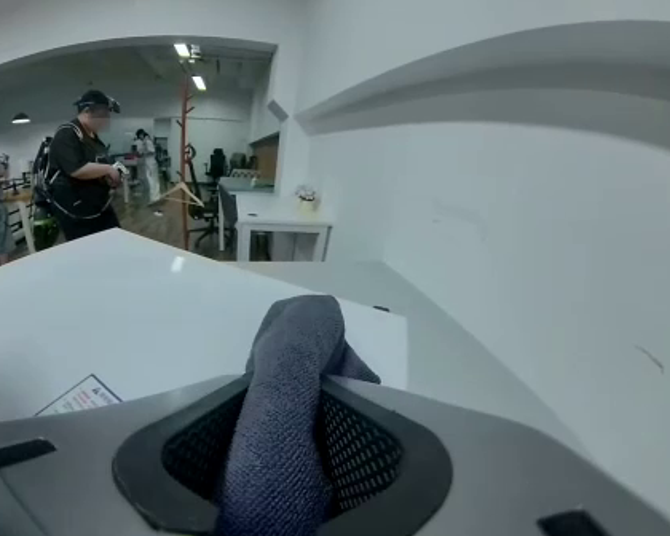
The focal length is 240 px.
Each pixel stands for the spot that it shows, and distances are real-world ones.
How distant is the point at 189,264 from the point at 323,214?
1.478m

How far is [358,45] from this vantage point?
2.786 ft

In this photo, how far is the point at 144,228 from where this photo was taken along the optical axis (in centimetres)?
266.2

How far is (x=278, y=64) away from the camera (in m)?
1.591

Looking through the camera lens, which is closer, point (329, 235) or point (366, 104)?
point (366, 104)

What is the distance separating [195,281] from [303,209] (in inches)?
60.81

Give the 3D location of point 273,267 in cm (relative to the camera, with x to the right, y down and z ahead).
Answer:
(-21.6, -0.2, 83.0)

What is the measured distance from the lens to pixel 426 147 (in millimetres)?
804

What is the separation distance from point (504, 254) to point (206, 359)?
69.5cm

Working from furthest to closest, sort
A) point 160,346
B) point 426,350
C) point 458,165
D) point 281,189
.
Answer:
point 281,189 → point 458,165 → point 426,350 → point 160,346

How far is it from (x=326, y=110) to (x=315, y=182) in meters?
0.546

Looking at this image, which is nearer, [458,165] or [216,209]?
[458,165]

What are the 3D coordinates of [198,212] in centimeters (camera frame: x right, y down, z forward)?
(-155.0, -63.8, 242.4)

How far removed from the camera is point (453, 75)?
2.072 feet

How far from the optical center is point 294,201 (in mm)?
1932

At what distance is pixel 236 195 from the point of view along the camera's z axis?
73.83 inches

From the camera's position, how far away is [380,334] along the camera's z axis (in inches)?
7.57

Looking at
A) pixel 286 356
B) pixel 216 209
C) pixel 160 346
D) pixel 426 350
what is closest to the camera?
pixel 286 356

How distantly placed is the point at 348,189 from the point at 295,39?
1529mm

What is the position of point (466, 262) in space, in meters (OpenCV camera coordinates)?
(0.390, -0.014, 0.693)

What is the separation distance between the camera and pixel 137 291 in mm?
165

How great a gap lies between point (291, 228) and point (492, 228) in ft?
3.529

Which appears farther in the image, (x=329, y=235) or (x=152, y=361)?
(x=329, y=235)
